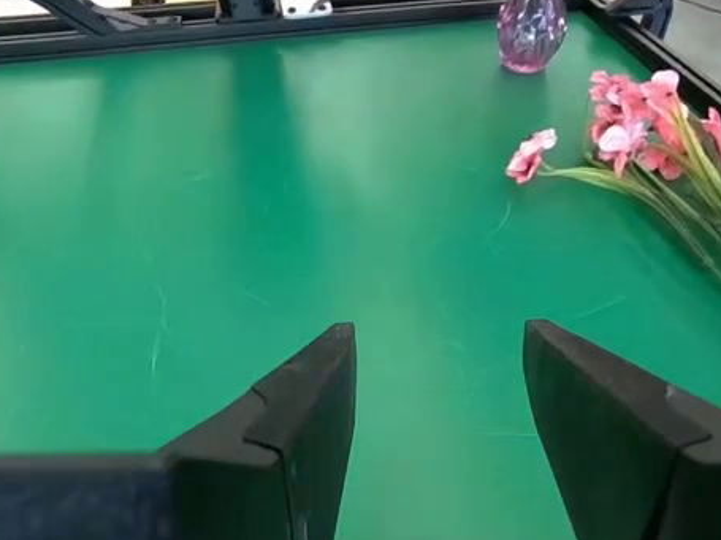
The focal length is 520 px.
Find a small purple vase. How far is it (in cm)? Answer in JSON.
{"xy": [531, 16], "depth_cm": 44.1}
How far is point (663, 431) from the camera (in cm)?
6.3
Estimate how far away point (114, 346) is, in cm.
27.4
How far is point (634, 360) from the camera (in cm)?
26.7
